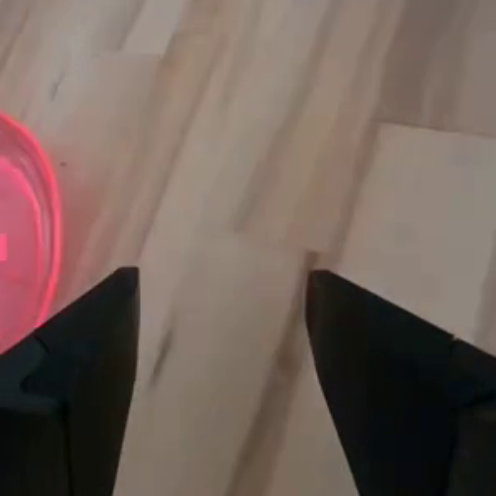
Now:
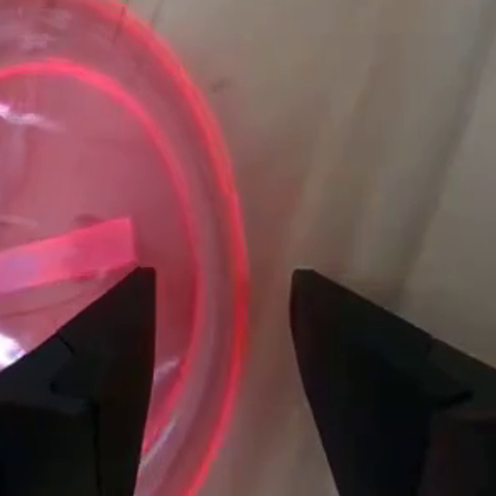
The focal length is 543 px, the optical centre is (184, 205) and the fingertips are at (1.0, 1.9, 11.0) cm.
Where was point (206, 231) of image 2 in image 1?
[46, 240]
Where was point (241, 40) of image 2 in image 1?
[78, 144]
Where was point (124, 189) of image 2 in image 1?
[4, 219]
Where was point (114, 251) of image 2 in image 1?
out of view
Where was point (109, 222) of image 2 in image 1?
out of view
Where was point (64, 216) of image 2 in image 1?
out of view
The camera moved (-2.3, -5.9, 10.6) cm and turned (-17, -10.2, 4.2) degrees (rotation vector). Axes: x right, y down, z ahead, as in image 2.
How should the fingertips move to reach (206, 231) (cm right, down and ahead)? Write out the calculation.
Same point in image 1: (46, 240)
Lens distortion: small
With the camera's turn undone = (46, 240) rotated by (17, 10.2, -4.2) degrees = (141, 84)
Disparity in y = 84 - 231 = -147 px
Pixels from centre = 84 - 205 = -121 px
Depth = (focal length · move down - pixels from centre · move ahead) / disparity = (543 · (-5.9) - (-121) · 10.6) / (-147) = (-3203.7 - (-1282.6)) / (-147) = -1921.1 / (-147) = 13.1 cm
Right of the camera = (x - centre x) · depth / focal length = (206 - 184) · 13.1 / 543 = 0.5 cm
Down from the camera = (y - centre y) · depth / focal length = (231 - 205) · 13.1 / 543 = 0.6 cm
From the fingertips = (right, down, depth) - fingertips = (0.5, 0.6, 13.1) - (1.0, 1.9, 11.0) = (-0.5, -1.3, 2.1) cm
If I closed now, would that point be between the fingertips? no
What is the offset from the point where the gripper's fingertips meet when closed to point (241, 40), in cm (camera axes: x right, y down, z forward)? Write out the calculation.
Same point in image 1: (78, 144)
Lens distortion: small
With the camera's turn undone = (78, 144) rotated by (17, 10.2, -4.2) degrees = (162, -22)
Disparity in x = 162 - 241 = -79 px
Pixels from centre = 162 - 184 = -22 px
Depth = (focal length · move right - pixels from centre · move ahead) / disparity = (543 · (-2.3) - (-22) · 10.6) / (-79) = (-1248.9 - (-233.2)) / (-79) = -1015.7 / (-79) = 12.9 cm
Right of the camera = (x - centre x) · depth / focal length = (241 - 184) · 12.9 / 543 = 1.4 cm
Down from the camera = (y - centre y) · depth / focal length = (40 - 205) · 12.9 / 543 = -3.9 cm
From the fingertips = (right, down, depth) - fingertips = (1.4, -3.9, 12.9) - (1.0, 1.9, 11.0) = (0.4, -5.8, 1.9) cm
If I closed now, would that point be between the fingertips? no
